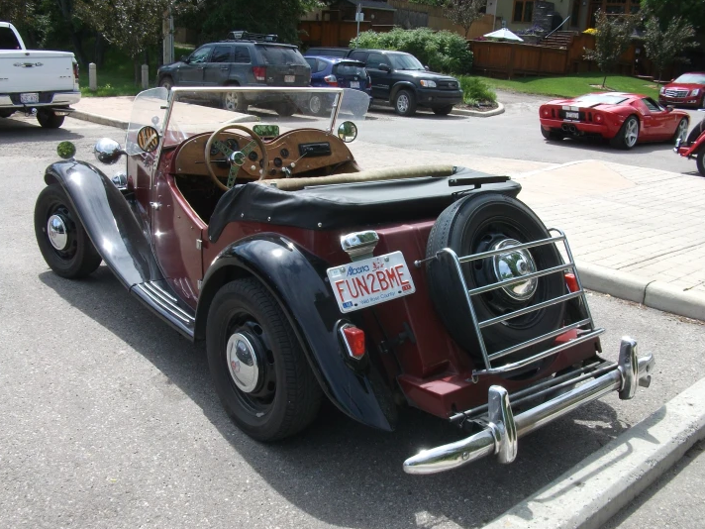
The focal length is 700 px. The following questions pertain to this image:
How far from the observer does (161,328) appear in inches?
183

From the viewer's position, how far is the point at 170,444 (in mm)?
3324

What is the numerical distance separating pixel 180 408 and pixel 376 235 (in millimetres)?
1446

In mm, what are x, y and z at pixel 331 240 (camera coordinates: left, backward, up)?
(98, -3224, 111)

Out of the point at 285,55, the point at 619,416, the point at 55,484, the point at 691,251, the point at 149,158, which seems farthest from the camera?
the point at 285,55

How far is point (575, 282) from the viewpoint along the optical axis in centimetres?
367

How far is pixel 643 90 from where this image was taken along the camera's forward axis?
2924 cm

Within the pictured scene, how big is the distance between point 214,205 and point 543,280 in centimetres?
222

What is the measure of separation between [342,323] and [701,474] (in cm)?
187

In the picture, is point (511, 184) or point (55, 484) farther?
point (511, 184)

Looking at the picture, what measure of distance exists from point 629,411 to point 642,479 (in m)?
0.77

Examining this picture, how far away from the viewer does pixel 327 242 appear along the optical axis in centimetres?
322

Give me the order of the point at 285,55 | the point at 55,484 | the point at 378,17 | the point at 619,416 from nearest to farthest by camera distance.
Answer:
the point at 55,484 < the point at 619,416 < the point at 285,55 < the point at 378,17

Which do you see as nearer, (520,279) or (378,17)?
(520,279)

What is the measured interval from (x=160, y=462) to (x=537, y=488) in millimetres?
1694

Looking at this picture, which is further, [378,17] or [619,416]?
[378,17]

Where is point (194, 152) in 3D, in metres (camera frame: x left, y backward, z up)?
(1.00, -4.44, 0.71)

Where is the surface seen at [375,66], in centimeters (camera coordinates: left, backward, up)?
(-66, -1979, 557)

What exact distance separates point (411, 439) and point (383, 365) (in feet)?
1.81

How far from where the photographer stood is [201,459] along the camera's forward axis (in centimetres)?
322

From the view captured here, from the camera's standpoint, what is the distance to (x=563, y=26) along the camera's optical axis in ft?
127

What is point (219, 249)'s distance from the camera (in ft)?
12.5

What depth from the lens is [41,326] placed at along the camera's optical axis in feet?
15.1
